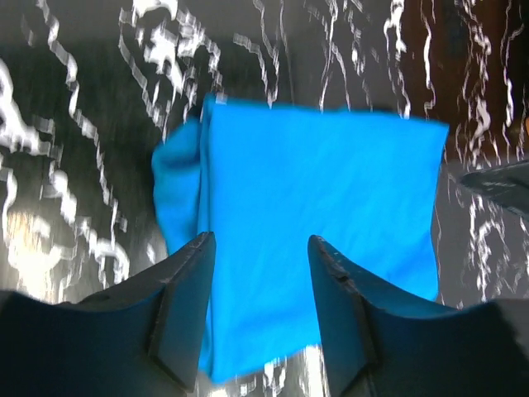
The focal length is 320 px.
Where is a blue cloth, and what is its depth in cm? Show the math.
Location: (267, 178)
Edge pixels: (286, 356), (302, 108)
Apparent size = √((302 - 286)² + (356 - 108)²) = 249 px
Physical size ≈ 19.3 cm
Depth = focal length × physical size / apparent size = 320 × 19.3 / 249 = 24.8 cm
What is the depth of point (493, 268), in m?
0.419
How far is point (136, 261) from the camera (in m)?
0.228
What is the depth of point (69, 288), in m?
0.211
